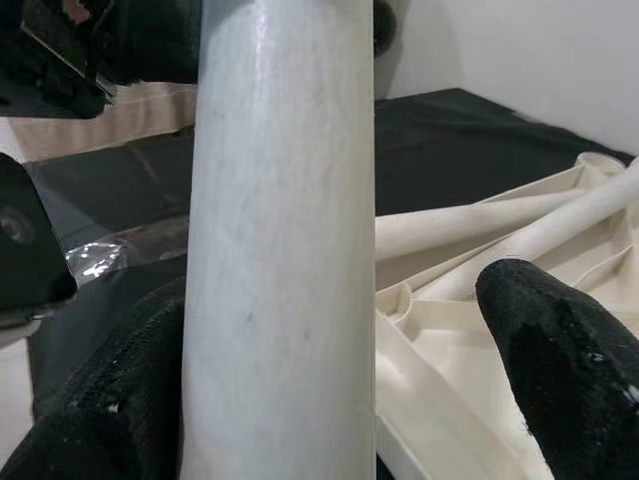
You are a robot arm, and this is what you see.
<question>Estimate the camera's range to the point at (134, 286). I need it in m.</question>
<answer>0.348 m</answer>
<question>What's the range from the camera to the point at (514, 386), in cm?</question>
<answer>8.3 cm</answer>
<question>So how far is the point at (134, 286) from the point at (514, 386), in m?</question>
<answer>0.332 m</answer>
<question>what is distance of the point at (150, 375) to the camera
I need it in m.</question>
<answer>0.068 m</answer>
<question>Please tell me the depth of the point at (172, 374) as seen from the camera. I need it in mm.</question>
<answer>73 mm</answer>
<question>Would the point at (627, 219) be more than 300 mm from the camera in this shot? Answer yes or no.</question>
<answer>yes</answer>
